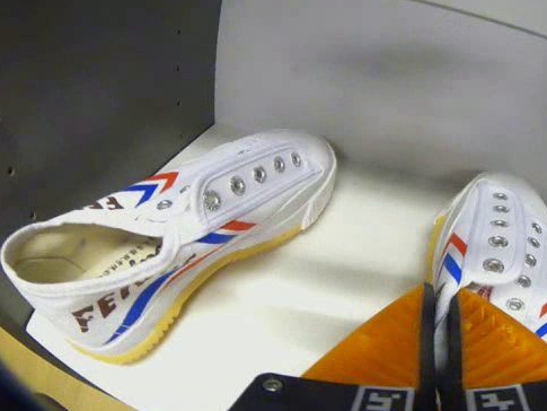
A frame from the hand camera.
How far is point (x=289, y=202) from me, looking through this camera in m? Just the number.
0.210
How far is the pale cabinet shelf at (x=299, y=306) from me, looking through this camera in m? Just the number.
0.193
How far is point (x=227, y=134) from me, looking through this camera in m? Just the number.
0.323
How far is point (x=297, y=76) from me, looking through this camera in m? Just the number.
0.268
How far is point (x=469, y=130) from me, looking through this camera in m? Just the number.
0.236
